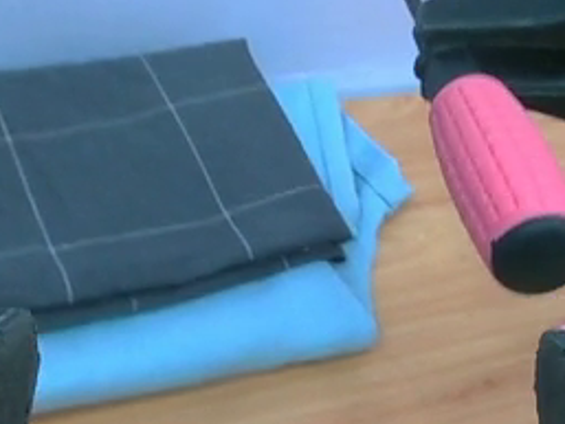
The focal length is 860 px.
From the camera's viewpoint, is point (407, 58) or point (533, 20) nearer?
point (533, 20)

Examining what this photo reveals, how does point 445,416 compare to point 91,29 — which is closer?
point 445,416

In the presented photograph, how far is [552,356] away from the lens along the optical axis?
0.142m

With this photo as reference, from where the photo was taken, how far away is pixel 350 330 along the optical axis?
0.458m

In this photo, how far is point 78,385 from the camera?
1.330ft

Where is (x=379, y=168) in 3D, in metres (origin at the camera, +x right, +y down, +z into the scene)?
(0.062, -0.028, 0.553)

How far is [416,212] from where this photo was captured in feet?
1.870

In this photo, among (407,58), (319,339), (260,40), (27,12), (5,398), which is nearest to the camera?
(5,398)

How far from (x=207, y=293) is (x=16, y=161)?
0.129m

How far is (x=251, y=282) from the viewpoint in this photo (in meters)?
0.464

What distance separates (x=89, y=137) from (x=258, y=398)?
180 mm

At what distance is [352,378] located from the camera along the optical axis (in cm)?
46.3

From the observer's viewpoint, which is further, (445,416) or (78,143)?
(78,143)

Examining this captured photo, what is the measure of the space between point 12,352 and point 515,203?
91 mm

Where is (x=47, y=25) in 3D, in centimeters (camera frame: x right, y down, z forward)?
(-15.0, -11.9, 55.1)

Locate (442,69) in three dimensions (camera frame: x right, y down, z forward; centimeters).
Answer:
(3.9, -3.4, 20.8)

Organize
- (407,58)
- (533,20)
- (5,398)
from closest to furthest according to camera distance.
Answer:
(5,398)
(533,20)
(407,58)

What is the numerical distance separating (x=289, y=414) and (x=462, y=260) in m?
0.166

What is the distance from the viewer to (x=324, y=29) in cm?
63.1

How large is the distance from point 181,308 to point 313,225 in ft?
0.291

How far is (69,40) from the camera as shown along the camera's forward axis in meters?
0.564

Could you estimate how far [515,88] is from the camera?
0.216m

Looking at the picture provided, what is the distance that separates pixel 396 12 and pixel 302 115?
0.426 feet
